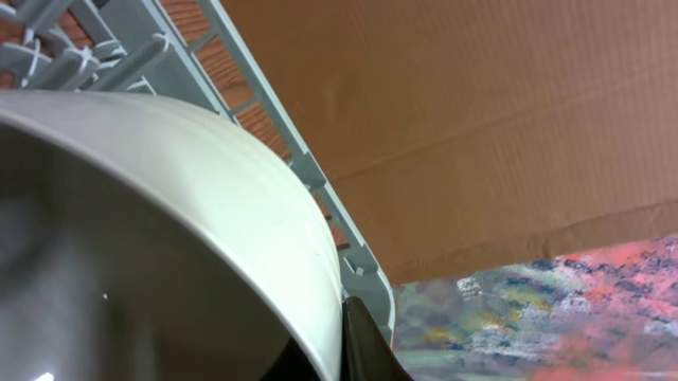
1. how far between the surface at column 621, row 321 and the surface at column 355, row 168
approx. 43.8 cm
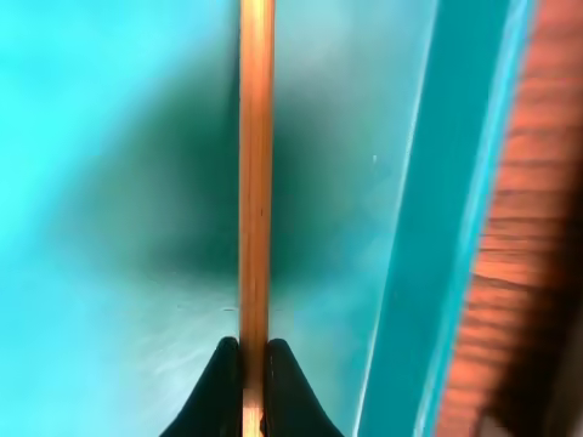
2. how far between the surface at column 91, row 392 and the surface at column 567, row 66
approx. 16.8 cm
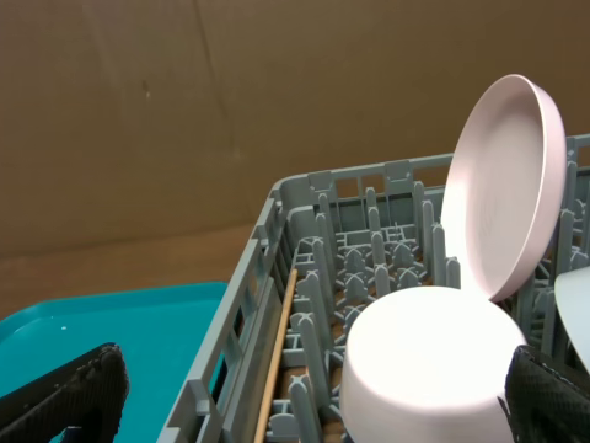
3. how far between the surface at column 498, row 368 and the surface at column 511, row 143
approx. 20.5 cm
